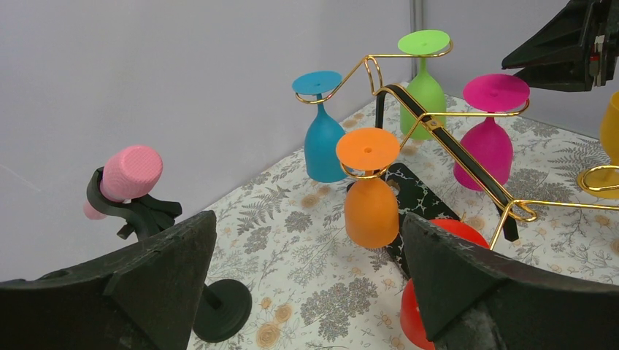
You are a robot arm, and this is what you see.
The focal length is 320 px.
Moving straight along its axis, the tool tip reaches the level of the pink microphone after 9.7 centimetres.
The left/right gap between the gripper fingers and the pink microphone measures 14.9 centimetres to the left.
